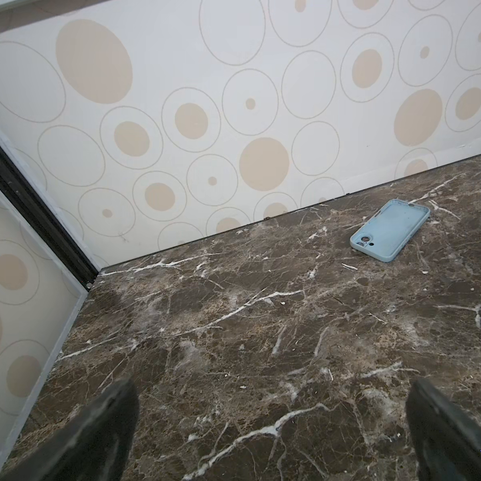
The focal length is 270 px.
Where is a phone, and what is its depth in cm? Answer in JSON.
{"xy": [386, 233], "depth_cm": 45.9}
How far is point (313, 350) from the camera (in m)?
0.333
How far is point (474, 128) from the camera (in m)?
0.593
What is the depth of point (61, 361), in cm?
41.0
